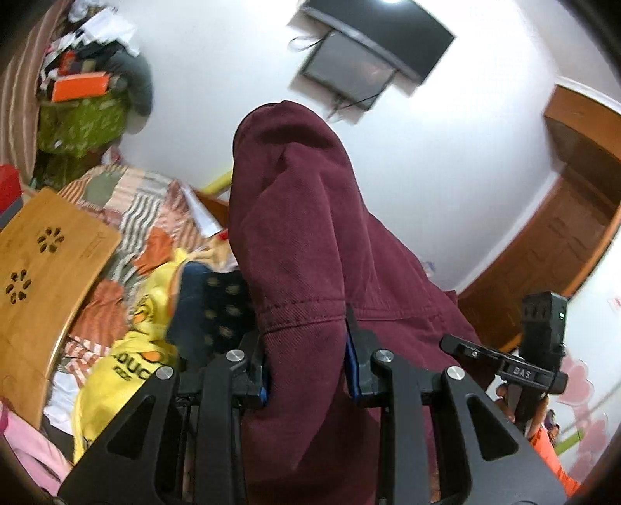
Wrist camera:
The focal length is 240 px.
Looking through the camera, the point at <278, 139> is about 0.130 m away.
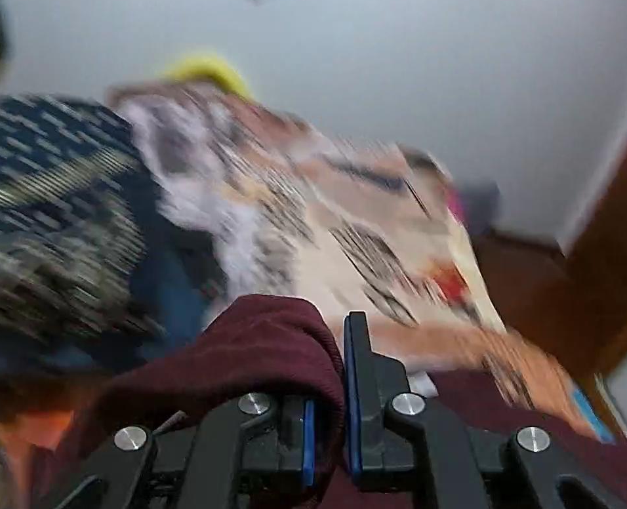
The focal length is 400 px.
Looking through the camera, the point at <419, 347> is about 0.413 m away.
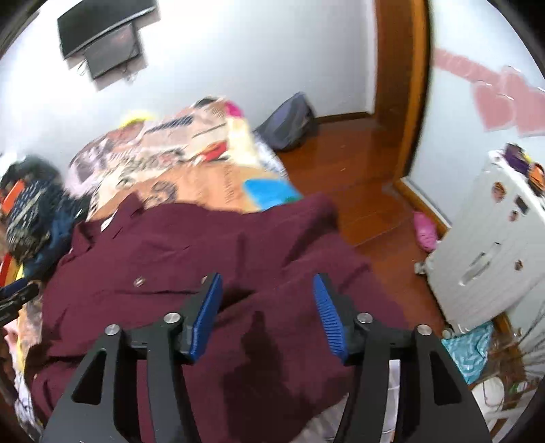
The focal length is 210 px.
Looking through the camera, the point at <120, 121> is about 1.126 m away.
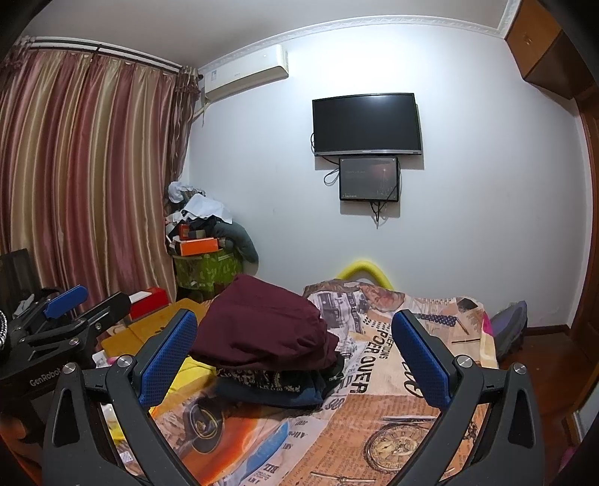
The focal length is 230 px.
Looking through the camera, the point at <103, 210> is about 1.224 m away.
